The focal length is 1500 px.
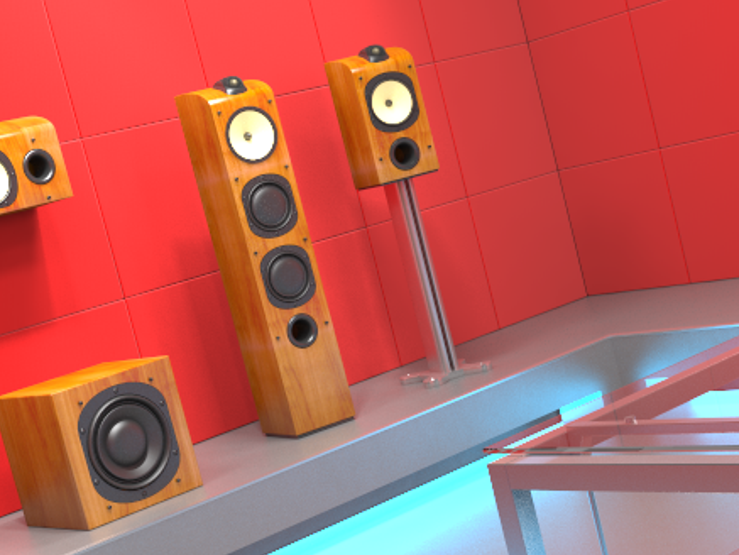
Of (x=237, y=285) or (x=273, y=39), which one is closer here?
(x=237, y=285)

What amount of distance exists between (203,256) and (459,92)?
130 cm

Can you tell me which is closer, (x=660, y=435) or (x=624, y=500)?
(x=660, y=435)

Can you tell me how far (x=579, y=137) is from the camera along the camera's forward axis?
18.7 ft

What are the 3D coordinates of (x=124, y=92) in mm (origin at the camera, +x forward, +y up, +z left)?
(4634, 570, 757)

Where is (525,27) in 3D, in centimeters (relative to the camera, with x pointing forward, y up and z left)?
(578, 95, -59)

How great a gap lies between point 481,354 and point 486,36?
4.27ft

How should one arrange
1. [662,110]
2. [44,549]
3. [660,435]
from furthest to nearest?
1. [662,110]
2. [44,549]
3. [660,435]

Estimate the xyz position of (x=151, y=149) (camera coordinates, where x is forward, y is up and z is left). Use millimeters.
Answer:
(4676, 397, 681)

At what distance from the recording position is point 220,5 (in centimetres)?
490

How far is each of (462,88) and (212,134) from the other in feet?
5.05

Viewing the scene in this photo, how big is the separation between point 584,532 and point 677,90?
7.40ft

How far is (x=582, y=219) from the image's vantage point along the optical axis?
5.79 m

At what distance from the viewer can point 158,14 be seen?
187 inches

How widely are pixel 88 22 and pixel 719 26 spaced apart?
6.91 feet

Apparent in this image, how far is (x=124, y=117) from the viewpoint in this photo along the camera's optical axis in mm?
4624

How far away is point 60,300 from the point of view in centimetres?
442

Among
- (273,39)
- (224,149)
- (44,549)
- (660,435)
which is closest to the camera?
(660,435)

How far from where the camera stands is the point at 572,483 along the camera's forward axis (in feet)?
4.31

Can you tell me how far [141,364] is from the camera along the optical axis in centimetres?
387

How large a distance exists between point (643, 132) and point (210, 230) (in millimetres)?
1837

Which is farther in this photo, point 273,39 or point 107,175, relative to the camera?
point 273,39

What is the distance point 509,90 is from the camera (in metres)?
5.70
